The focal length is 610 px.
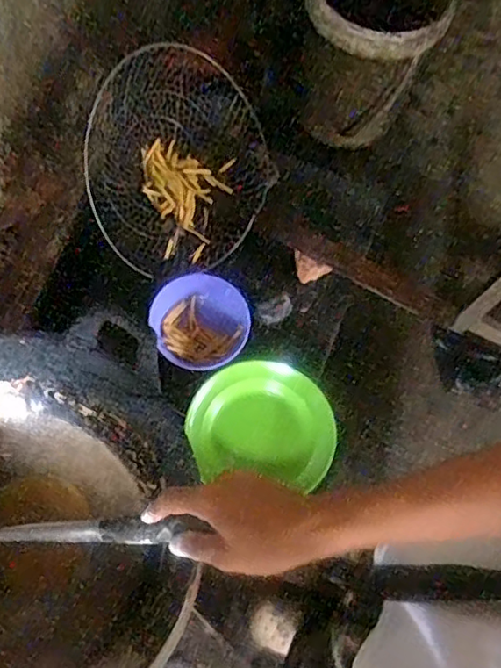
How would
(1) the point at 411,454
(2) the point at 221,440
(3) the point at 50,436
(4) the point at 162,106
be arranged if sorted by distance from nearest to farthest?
1. (3) the point at 50,436
2. (2) the point at 221,440
3. (4) the point at 162,106
4. (1) the point at 411,454

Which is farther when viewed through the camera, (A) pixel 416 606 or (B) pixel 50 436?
(B) pixel 50 436

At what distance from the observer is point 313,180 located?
3.654ft

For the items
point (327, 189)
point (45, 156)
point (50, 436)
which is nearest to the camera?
point (50, 436)

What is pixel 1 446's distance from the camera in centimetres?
73.7

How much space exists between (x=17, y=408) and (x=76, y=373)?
99mm

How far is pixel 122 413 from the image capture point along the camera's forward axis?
0.708 m

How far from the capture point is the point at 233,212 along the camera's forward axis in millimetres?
1066

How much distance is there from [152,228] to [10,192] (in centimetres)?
42.3

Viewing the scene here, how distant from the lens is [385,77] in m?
2.041

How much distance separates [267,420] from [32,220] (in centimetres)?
76.6

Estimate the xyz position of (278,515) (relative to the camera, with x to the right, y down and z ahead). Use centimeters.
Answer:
(2.0, 12.9, 42.2)

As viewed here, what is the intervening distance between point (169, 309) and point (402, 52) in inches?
40.96

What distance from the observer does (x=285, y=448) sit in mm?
934

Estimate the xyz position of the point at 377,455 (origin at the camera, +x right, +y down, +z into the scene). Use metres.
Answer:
(0.311, 0.300, 1.498)

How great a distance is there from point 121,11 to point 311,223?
849mm

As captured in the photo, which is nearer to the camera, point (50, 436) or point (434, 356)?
point (50, 436)

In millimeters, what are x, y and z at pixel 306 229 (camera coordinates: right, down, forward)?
(93, -173, 1075)

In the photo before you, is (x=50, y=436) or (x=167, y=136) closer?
(x=50, y=436)

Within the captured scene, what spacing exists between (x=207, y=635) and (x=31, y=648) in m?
0.228

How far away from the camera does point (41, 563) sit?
70.0 cm

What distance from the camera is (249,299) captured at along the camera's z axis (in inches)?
38.94

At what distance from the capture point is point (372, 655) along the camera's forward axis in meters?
0.518
